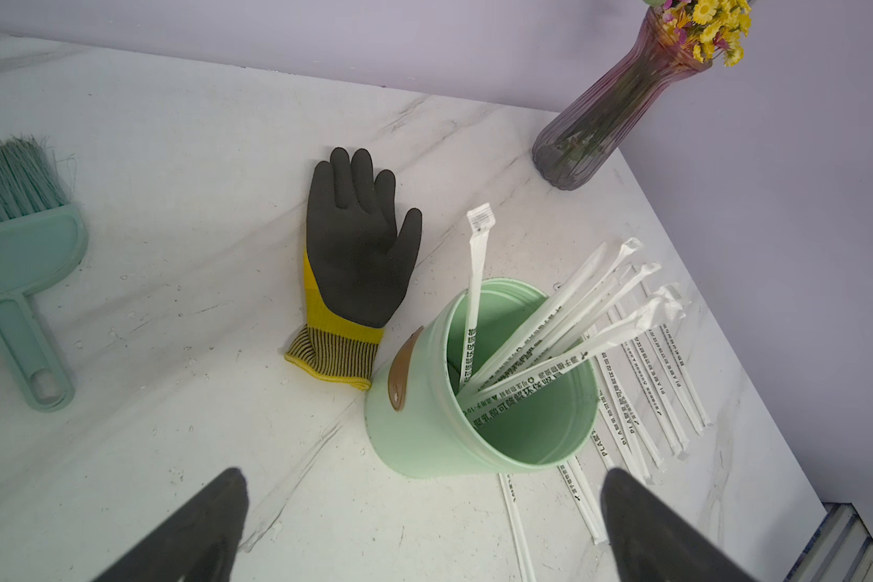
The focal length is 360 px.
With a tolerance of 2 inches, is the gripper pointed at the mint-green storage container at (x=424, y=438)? no
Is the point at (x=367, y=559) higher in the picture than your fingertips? no
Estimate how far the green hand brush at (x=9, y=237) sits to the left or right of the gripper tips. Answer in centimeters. left: 29.4 centimeters
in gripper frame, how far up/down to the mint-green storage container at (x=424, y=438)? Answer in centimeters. down: 9.0 centimeters
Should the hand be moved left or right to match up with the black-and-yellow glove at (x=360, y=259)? left
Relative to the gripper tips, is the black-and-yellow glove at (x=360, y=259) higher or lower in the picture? higher
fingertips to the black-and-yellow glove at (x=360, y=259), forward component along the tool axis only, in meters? ~0.260 meters
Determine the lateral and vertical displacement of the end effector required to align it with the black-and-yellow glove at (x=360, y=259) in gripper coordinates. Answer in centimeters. left: 6.6 centimeters, down: 4.7 centimeters
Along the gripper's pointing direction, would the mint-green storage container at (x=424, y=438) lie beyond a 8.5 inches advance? no
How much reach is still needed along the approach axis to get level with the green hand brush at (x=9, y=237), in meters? ~0.175 meters
